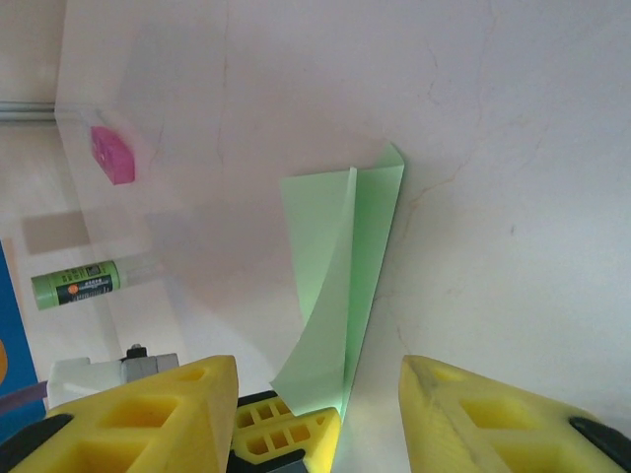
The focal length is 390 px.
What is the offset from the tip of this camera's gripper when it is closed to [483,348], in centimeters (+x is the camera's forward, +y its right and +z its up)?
(5.9, 6.6, -1.1)

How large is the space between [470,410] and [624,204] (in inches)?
3.27

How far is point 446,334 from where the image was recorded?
165mm

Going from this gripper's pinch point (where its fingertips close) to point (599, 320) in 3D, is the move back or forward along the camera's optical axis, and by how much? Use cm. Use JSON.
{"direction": "forward", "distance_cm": 2.7}

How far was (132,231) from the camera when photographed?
492 mm

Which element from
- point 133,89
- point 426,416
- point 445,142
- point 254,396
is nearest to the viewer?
point 426,416

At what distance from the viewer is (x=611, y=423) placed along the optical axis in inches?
4.88

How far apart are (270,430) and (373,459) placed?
2.49 inches

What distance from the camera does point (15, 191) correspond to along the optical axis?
0.71m

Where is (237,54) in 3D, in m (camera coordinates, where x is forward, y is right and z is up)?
(0.241, -0.048, 0.114)

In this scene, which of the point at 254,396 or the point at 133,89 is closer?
the point at 254,396

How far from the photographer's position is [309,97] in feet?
0.65

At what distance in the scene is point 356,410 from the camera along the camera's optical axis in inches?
8.72

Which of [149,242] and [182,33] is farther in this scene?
[149,242]

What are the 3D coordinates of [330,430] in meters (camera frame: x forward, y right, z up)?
(0.215, 0.010, -0.108)

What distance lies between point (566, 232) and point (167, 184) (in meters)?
0.34

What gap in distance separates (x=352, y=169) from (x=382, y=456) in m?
0.16

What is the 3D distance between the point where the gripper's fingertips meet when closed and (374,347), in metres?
0.11

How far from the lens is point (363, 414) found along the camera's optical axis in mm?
218

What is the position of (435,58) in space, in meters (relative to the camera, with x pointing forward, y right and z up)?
(0.144, 0.046, 0.067)

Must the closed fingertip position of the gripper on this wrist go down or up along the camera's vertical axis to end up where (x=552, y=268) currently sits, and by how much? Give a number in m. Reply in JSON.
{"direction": "up", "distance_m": 0.023}

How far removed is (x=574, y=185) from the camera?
11.9 cm

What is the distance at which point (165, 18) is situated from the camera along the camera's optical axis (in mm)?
306

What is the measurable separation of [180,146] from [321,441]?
0.833ft

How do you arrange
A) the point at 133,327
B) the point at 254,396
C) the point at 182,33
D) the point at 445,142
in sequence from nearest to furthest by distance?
the point at 445,142 → the point at 254,396 → the point at 182,33 → the point at 133,327

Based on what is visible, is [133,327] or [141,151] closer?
[141,151]

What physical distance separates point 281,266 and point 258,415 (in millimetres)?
88
